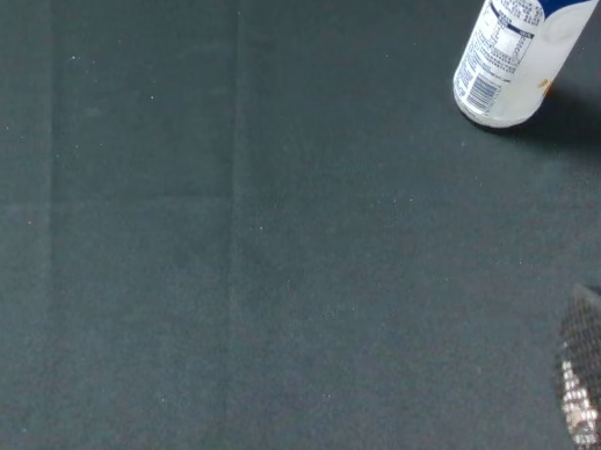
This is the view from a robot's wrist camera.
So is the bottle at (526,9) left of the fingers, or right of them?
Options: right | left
right
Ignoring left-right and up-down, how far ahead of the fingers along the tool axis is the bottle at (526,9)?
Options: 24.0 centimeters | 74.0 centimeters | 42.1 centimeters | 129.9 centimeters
24.0 centimeters
